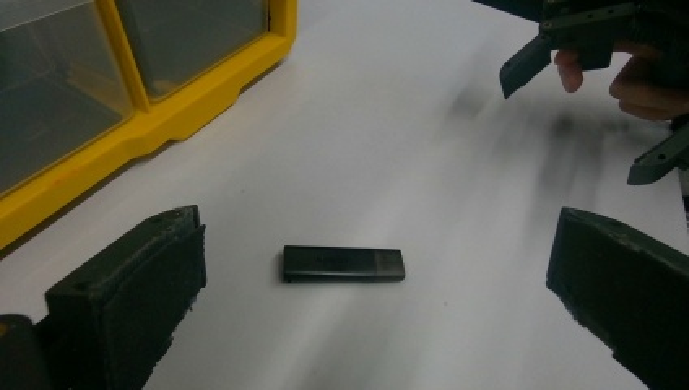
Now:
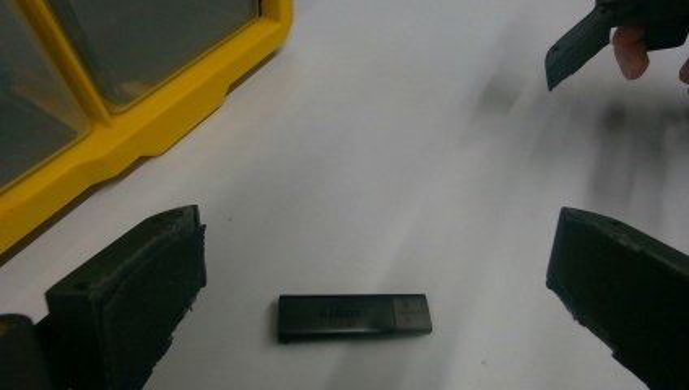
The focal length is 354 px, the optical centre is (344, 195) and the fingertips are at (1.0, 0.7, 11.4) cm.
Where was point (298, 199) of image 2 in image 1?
[298, 177]
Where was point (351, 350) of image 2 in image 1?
[341, 289]
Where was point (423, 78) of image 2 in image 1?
[405, 88]
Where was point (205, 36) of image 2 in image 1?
[224, 45]
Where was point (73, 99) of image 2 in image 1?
[124, 88]
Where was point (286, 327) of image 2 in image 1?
[290, 269]
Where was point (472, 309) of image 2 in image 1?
[438, 264]
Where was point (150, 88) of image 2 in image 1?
[179, 85]
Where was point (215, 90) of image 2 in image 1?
[231, 89]
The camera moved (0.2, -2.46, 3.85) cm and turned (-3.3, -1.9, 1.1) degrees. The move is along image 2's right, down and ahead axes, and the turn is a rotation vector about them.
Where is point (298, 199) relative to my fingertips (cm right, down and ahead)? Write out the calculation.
In image 1: (298, 177)
Lens distortion: small
Corrected for the turn = (298, 177) rotated by (3.3, 1.9, -1.1) degrees = (309, 157)
Shift in y = 157 − 199 = -42 px
Pixels from centre = 157 − 195 = -38 px
Depth = (focal length × move down − pixels from centre × move ahead) / shift = (354 × (-2.46) − (-38) × 3.85) / (-42) = (-870.84 − (-146.3)) / (-42) = -724.54 / (-42) = 17.3 cm
Right of the camera = (x − centre x) × depth / focal length = (298 − 344) × 17.3 / 354 = -2.2 cm
Down from the camera = (y − centre y) × depth / focal length = (199 − 195) × 17.3 / 354 = 0.2 cm
From the fingertips = (right, down, depth) − fingertips = (-2.2, 0.2, 17.3) − (1.0, 0.7, 11.4) = (-3.2, -0.5, 5.9) cm
Between the fingers? no
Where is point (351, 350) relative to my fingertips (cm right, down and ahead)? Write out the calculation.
In image 1: (341, 289)
Lens distortion: small
Corrected for the turn = (341, 289) rotated by (3.3, 1.9, -1.1) degrees = (354, 267)
Shift in y = 267 − 350 = -83 px
Pixels from centre = 267 − 195 = 72 px
Depth = (focal length × move down − pixels from centre × move ahead) / shift = (354 × (-2.46) − 72 × 3.85) / (-83) = (-870.84 − 277.2) / (-83) = -1148.04 / (-83) = 13.8 cm
Right of the camera = (x − centre x) × depth / focal length = (351 − 344) × 13.8 / 354 = 0.3 cm
Down from the camera = (y − centre y) × depth / focal length = (350 − 195) × 13.8 / 354 = 6.0 cm
From the fingertips = (right, down, depth) − fingertips = (0.3, 6.0, 13.8) − (1.0, 0.7, 11.4) = (-0.7, 5.3, 2.4) cm
Between the fingers? no
